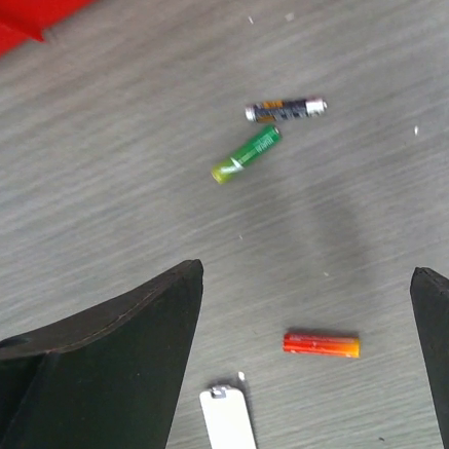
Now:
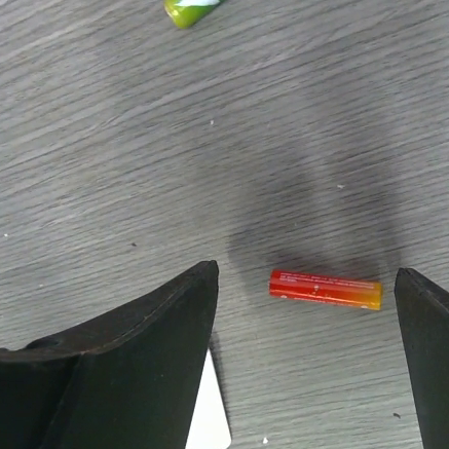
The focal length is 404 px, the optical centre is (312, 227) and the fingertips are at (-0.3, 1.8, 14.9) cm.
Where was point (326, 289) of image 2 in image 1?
[321, 344]
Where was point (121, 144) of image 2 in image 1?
[181, 253]
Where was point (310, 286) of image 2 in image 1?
[310, 342]
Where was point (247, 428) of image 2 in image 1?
out of view
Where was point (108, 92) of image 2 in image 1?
[175, 222]
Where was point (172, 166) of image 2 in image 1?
[215, 267]
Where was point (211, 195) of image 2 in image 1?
[241, 285]
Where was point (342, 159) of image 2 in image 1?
[330, 256]
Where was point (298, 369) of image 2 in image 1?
[306, 406]
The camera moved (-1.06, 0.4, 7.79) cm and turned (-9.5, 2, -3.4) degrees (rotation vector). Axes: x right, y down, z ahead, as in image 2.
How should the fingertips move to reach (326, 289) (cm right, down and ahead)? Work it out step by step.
Match in image 1: (321, 344)
Lens distortion: small
Without the rotation = (321, 344) rotated by (9.5, -2, 3.4) degrees = (302, 274)
Disparity in x = 302 - 326 = -24 px
Pixels from centre = 302 - 312 = -10 px
Depth = (focal length · move right - pixels from centre · move ahead) / disparity = (404 · (-1.06) - (-10) · 7.79) / (-24) = (-428.24 - (-77.9)) / (-24) = -350.34 / (-24) = 14.6 cm
Right of the camera = (x - centre x) · depth / focal length = (326 - 312) · 14.6 / 404 = 0.5 cm
Down from the camera = (y - centre y) · depth / focal length = (289 - 227) · 14.6 / 404 = 2.2 cm
Offset = (right, down, depth) - fingertips = (0.5, 2.2, 14.6) - (-0.3, 1.8, 14.9) = (0.8, 0.4, -0.3) cm
Between the fingers? yes
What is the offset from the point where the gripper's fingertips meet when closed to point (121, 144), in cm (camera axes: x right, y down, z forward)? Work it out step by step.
Match in image 1: (181, 253)
Lens distortion: small
Without the rotation = (181, 253) rotated by (9.5, -2, 3.4) degrees = (165, 177)
Disparity in x = 165 - 121 = 44 px
Pixels from centre = 165 - 312 = -147 px
Depth = (focal length · move right - pixels from centre · move ahead) / disparity = (404 · (-1.06) - (-147) · 7.79) / 44 = (-428.24 - (-1145.13)) / 44 = 716.89 / 44 = 16.3 cm
Right of the camera = (x - centre x) · depth / focal length = (121 - 312) · 16.3 / 404 = -7.7 cm
Down from the camera = (y - centre y) · depth / focal length = (144 - 227) · 16.3 / 404 = -3.3 cm
Offset = (right, down, depth) - fingertips = (-7.7, -3.3, 16.3) - (-0.3, 1.8, 14.9) = (-7.4, -5.1, 1.4) cm
Between the fingers? no
